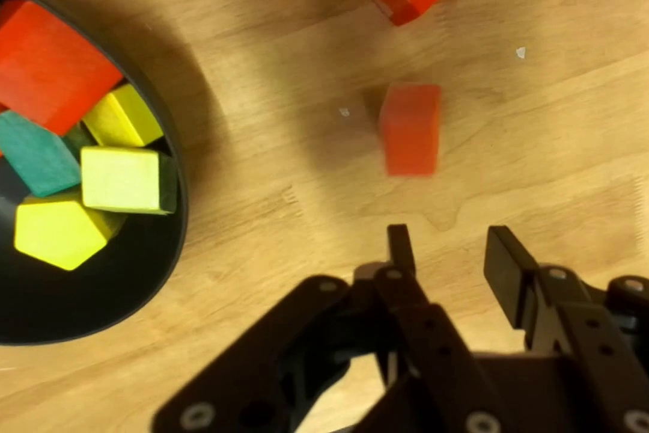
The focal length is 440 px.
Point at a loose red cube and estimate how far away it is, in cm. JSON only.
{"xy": [411, 130], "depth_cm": 21.4}
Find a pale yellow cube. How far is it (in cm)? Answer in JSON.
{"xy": [119, 179], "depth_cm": 20.6}
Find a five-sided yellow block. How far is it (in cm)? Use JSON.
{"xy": [60, 234], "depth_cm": 21.3}
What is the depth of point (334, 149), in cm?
26.1
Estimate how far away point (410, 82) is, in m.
0.248
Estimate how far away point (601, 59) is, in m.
0.257
